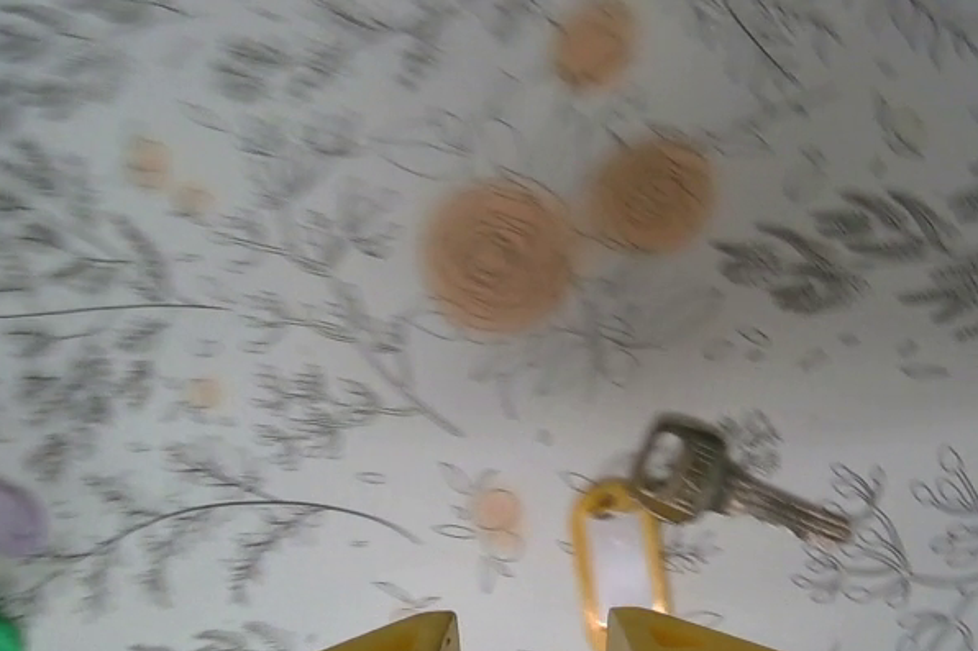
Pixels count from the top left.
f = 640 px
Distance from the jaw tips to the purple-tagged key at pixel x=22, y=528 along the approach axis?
0.100 m
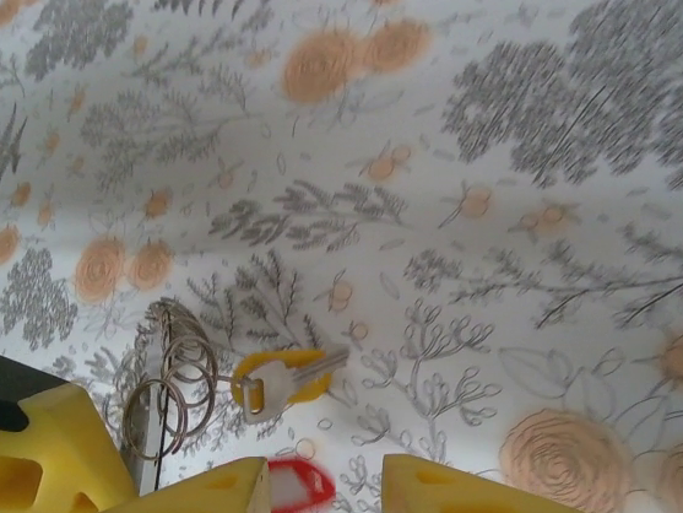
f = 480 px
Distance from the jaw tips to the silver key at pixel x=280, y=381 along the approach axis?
0.072 m
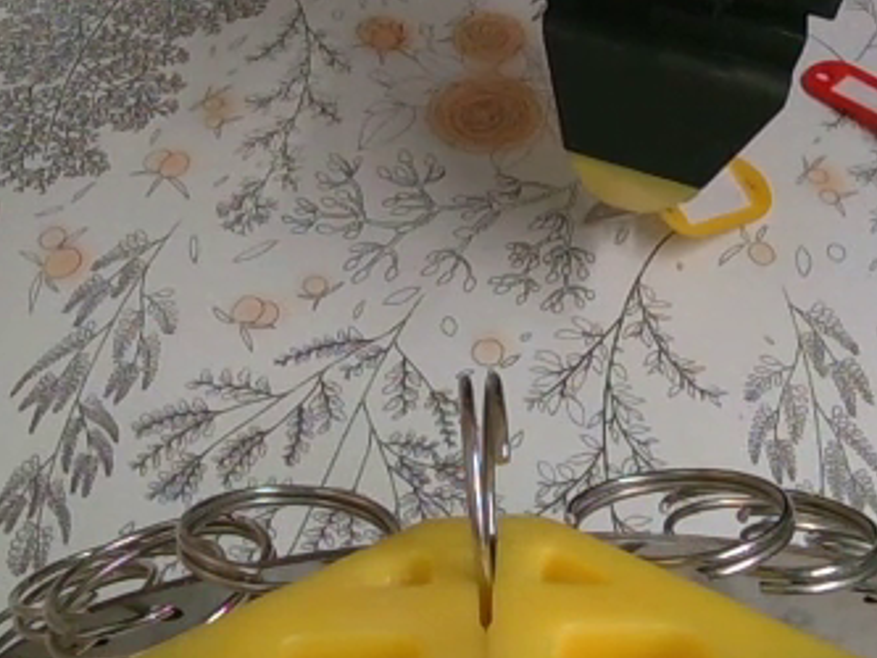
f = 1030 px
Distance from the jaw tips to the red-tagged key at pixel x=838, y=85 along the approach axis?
0.268 m
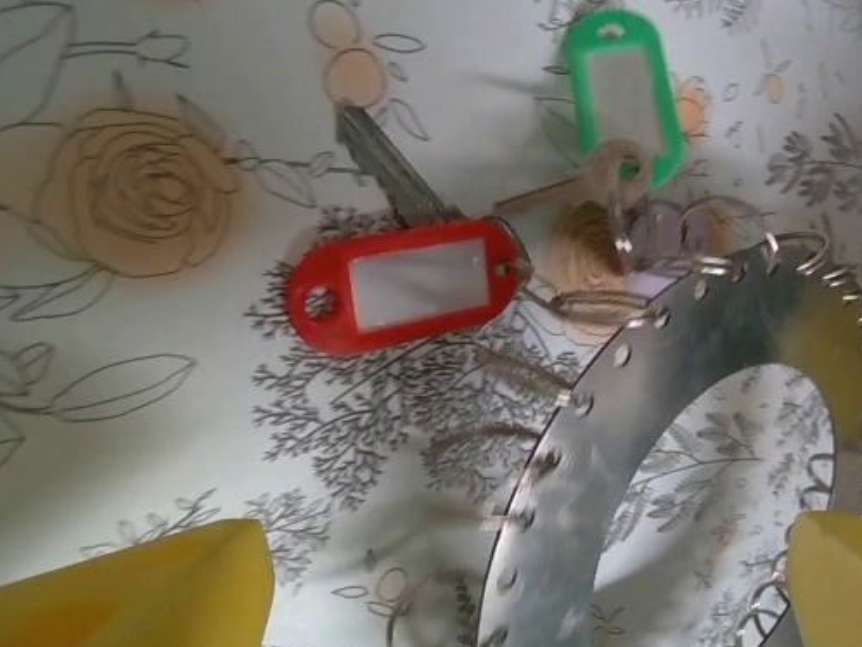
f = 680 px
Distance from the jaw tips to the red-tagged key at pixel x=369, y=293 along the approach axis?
0.044 m
